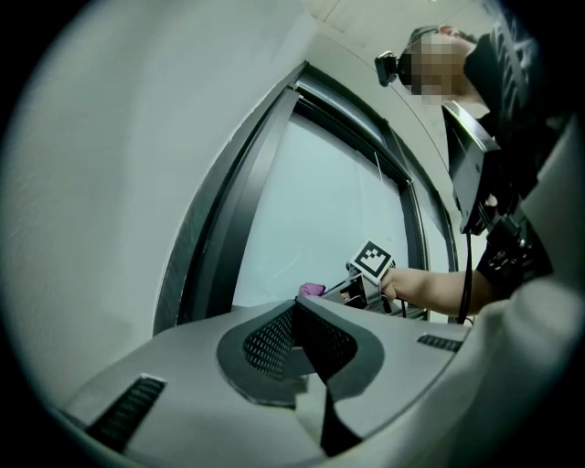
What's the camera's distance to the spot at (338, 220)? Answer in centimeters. Maybe 43 cm.
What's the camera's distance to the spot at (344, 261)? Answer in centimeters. Maybe 39 cm.
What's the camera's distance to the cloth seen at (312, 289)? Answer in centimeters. Maybe 30 cm.
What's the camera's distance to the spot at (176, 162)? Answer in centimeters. Maybe 16 cm.
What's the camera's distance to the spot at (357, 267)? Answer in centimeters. Maybe 23 cm.
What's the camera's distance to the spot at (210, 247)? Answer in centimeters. Maybe 18 cm.
